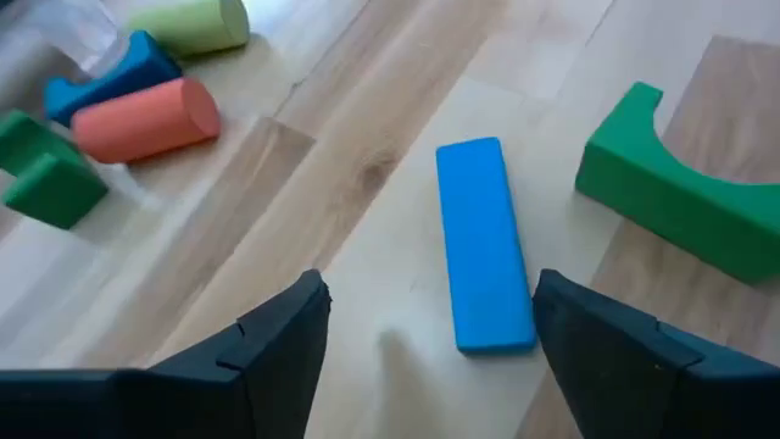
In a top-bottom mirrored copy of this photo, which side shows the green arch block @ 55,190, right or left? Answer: Left.
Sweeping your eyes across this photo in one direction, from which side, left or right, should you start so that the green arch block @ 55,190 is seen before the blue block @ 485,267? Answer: Left.
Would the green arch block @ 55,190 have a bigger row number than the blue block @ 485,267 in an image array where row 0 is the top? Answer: No.
